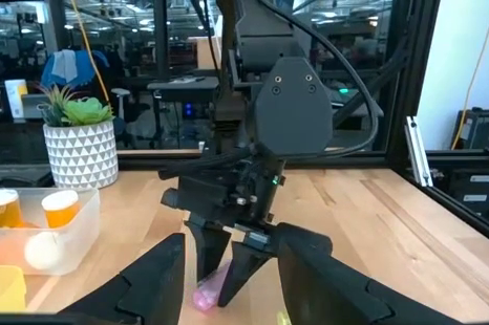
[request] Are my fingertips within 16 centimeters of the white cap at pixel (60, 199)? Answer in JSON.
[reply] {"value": false}
